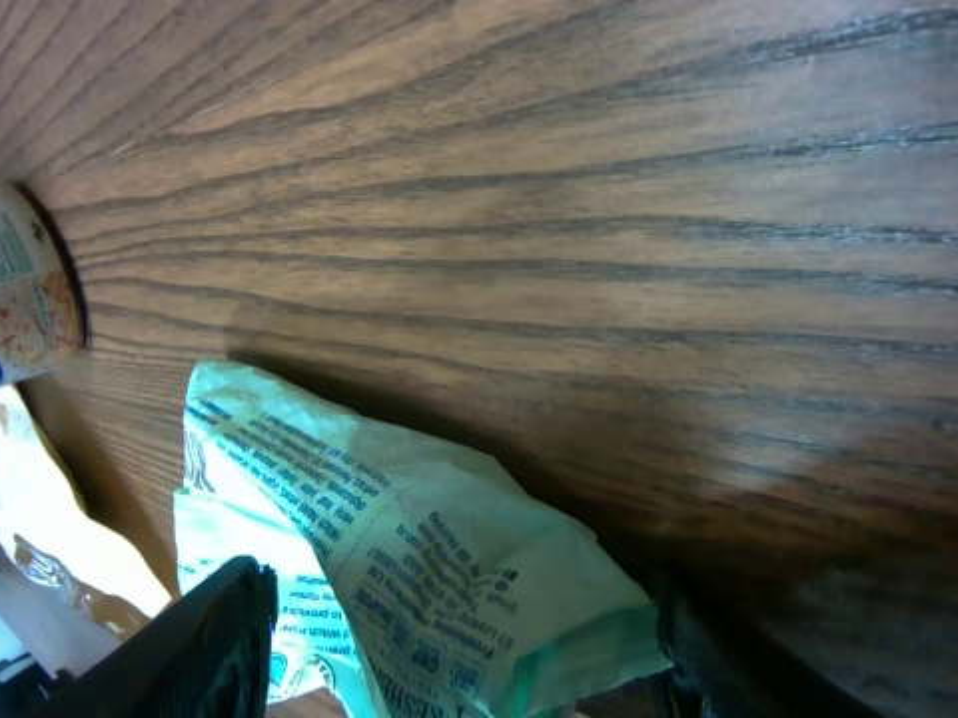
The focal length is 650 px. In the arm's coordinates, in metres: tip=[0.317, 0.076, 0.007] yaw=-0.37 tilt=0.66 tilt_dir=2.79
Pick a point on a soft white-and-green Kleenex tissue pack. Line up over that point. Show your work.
Soft white-and-green Kleenex tissue pack: at (464, 611)
Where the gripper would land: (472, 593)
Gap right in the picture ≈ 0.007 m
Gap up in the picture ≈ 0.009 m, after correcting for the viewing angle (in raw pixels, the point is below the landing spot)
Picture right, in the arm's axes = (cos(yaw), sin(yaw)) = (cos(-0.37), sin(-0.37)) = (0.932, -0.362)
Picture up, in the arm's axes = (-sin(yaw), cos(yaw)) = (0.362, 0.932)
Move = gap right × picture right + gap up × picture up = 0.007 × (0.932, -0.362) + 0.009 × (0.362, 0.932) = (0.010, 0.006) m
New position = tip + move = (0.317, 0.076) + (0.010, 0.006) = (0.327, 0.082) m
Distance to move = √(0.010² + 0.006²) = 0.012 m
Already lined up (within 0.02 m)? 0.012 < 0.02, so yes
